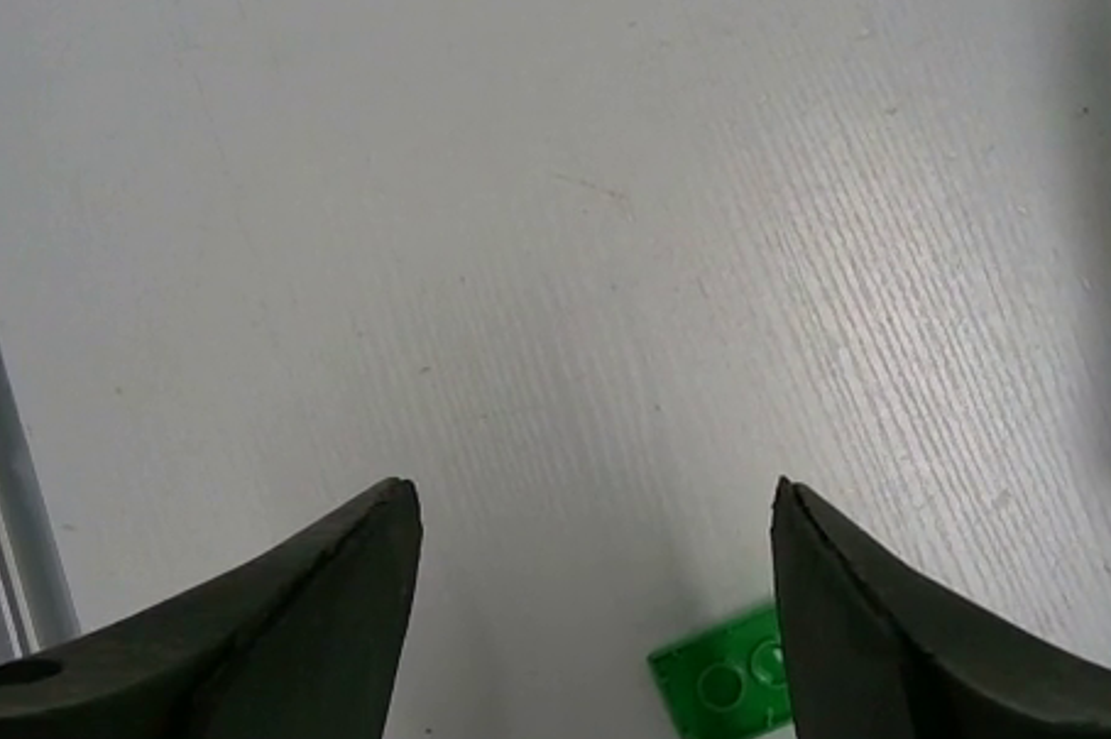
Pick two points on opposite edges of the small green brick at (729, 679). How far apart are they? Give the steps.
Physical span: about 3.1 cm
Edge pixels: (710, 631), (752, 738)
Apparent span = sqrt((752 - 710)^2 + (738 - 631)^2) = 115 px
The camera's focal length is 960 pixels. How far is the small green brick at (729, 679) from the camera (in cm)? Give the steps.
Distance = focal length * physical span / apparent span = 960 * 3.1 / 115 = 25.9 cm
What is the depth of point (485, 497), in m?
0.29
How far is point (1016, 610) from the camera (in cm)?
26.5
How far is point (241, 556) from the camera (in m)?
0.30
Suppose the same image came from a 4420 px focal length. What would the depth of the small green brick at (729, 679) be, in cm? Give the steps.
Distance = focal length * physical span / apparent span = 4420 * 3.1 / 115 = 119.1 cm
